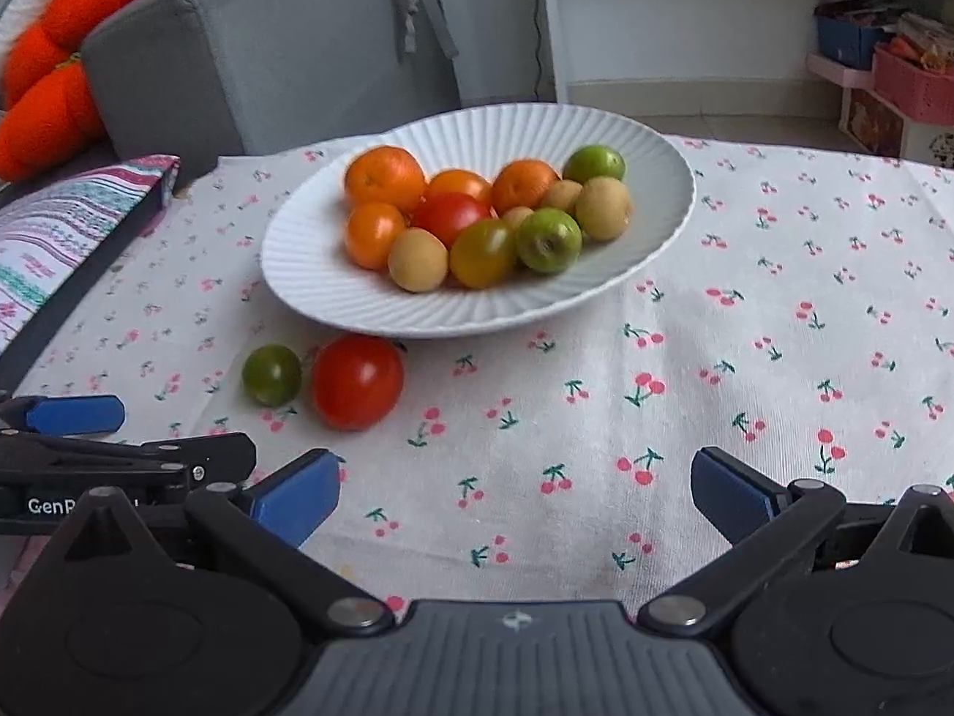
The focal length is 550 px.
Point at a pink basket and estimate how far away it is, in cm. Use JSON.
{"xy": [928, 97], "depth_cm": 73.2}
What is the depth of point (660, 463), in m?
0.18
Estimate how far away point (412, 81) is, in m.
0.83
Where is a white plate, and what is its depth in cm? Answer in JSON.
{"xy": [309, 273], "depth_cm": 23.4}
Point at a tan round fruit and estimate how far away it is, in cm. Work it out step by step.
Pixel: (415, 256)
Edge pixels: (417, 228), (417, 292)
Apparent size = 292 - 228 = 64 px
True size ≈ 2.7 cm
Depth = focal length · true size / apparent size = 550 · 2.7 / 64 = 23.2 cm
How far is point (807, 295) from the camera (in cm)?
23.0
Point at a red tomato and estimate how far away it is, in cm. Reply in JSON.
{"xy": [358, 375], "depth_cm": 19.5}
